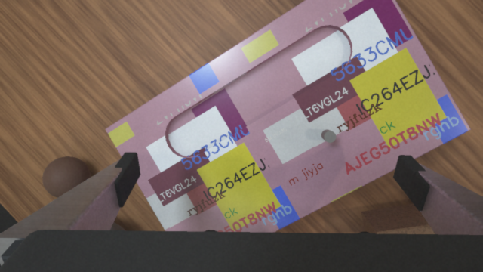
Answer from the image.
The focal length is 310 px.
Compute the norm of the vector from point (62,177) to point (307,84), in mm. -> 170 millimetres
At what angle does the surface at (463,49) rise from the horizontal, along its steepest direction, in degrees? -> 0 deg
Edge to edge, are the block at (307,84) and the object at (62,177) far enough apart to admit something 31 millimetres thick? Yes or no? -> yes
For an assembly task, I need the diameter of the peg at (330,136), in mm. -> 6 millimetres
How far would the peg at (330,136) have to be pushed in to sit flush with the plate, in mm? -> 11 millimetres
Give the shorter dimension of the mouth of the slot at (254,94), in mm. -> 24 millimetres
